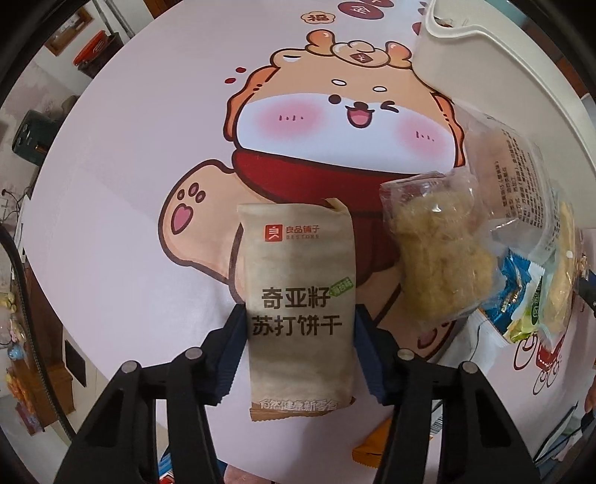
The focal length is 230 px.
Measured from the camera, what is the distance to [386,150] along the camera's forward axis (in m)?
0.13

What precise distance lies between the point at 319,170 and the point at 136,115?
17.0cm

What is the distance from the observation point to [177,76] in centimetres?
13.9

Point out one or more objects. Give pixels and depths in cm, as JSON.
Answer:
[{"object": "tabletop", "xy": [121, 179], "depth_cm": 13.2}]

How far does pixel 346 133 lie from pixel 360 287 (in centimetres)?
9.6

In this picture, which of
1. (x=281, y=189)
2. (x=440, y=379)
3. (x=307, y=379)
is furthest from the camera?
(x=281, y=189)

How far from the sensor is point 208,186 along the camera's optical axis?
13.0cm

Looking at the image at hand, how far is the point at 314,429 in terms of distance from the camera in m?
0.12

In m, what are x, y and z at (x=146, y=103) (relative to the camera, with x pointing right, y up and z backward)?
(-0.133, 0.132, -0.138)

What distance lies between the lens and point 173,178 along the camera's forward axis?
131mm

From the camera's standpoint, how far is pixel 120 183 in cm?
13.2

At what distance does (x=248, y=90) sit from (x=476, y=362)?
0.782 feet

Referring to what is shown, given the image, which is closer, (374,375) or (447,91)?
(374,375)

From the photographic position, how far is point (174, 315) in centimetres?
12.5

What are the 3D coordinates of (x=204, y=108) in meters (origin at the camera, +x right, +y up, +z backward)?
(-0.067, 0.106, -0.134)

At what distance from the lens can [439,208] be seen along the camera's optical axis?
0.10 m

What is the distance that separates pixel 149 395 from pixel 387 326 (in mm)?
125
